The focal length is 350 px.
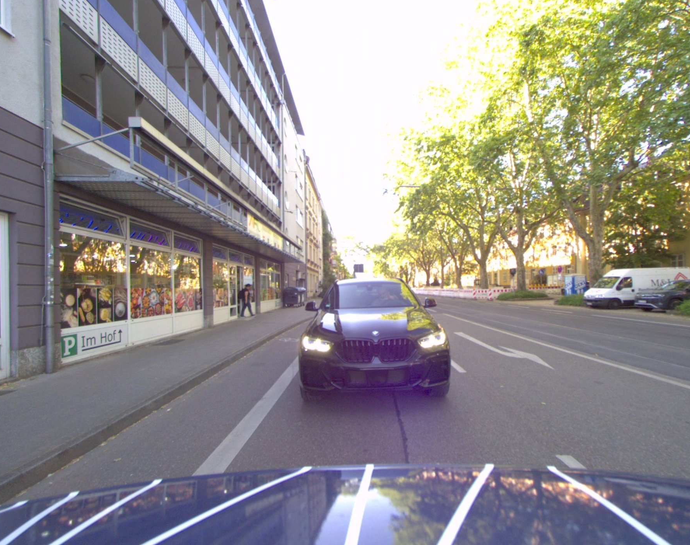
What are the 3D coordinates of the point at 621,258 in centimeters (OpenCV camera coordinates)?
(2355, -113, 2843)

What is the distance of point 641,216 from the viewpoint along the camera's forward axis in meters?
27.7

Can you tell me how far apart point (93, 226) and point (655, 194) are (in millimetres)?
35589

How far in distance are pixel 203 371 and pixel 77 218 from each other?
420 cm

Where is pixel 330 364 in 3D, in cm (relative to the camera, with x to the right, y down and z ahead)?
(-15, 107, 403)

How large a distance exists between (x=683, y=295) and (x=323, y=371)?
67.2ft

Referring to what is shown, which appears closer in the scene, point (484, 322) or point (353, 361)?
point (353, 361)

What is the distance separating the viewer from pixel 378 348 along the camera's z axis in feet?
13.4

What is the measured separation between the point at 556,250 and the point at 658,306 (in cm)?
3430

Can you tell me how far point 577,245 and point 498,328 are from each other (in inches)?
1504

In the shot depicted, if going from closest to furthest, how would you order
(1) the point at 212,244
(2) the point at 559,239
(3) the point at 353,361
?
(3) the point at 353,361 < (1) the point at 212,244 < (2) the point at 559,239

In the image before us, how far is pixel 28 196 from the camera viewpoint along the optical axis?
5.88m

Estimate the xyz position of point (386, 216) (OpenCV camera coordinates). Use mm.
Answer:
(8844, -11214, 72627)

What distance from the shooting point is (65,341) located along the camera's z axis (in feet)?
21.5

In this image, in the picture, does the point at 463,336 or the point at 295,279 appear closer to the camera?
the point at 463,336

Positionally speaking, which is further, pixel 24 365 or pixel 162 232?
pixel 162 232

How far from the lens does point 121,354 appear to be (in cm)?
797

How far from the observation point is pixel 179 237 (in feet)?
35.3

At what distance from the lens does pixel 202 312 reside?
12161 millimetres

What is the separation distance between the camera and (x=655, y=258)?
2791cm

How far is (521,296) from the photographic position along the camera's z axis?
32.0 m

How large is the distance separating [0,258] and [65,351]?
6.27ft

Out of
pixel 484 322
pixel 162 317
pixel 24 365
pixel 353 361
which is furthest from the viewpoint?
pixel 484 322
